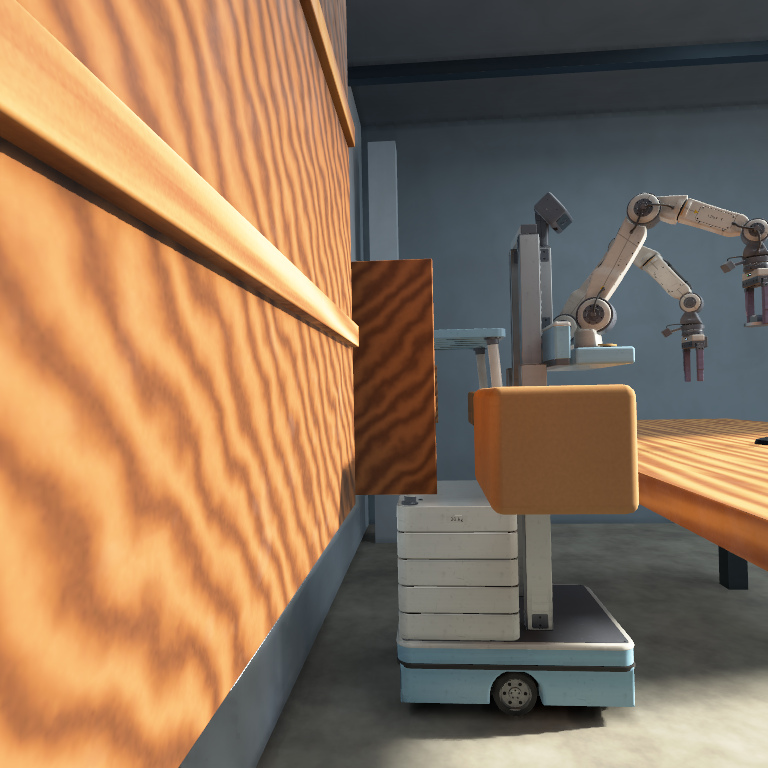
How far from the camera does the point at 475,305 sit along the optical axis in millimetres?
4305

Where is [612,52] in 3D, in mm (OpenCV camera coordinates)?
(1349, -1957, 3473)

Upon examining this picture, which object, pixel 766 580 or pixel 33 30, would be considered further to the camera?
pixel 766 580

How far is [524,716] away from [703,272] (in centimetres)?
355.4

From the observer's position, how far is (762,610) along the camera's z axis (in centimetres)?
251.1

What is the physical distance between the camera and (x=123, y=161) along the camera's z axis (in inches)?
7.43

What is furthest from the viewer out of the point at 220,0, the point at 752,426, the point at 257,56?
the point at 752,426

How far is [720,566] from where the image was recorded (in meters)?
2.850

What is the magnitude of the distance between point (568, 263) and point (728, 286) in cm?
112.5

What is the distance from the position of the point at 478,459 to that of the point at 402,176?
3.828m

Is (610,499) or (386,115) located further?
(386,115)

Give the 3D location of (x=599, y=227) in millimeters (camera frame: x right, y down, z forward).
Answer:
(1556, -1130, 4246)

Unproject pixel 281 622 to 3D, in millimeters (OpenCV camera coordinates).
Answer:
(-314, 731, 1802)

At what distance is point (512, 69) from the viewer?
11.538 ft

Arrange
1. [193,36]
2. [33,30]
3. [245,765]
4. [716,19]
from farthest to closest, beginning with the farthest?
[716,19], [245,765], [193,36], [33,30]

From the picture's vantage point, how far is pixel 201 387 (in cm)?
27.5

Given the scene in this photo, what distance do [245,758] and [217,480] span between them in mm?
1456

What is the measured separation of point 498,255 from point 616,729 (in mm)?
3268

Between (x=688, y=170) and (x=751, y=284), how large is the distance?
10.256 ft

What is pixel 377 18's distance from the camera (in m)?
3.138

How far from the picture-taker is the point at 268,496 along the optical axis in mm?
384

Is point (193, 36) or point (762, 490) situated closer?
point (193, 36)

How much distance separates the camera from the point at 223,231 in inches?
11.04
